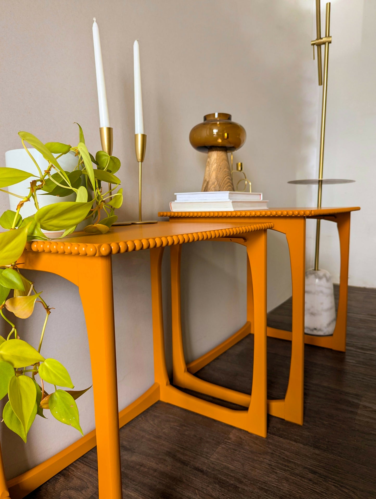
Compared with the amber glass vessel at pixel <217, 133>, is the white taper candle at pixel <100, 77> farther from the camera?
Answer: No
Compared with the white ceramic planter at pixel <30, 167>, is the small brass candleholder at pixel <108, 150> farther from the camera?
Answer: Yes
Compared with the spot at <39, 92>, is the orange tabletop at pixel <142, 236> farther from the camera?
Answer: No
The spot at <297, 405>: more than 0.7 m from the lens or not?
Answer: Yes
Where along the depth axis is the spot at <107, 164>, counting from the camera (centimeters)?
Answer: 86.1
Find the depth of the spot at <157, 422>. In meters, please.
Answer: 1.277
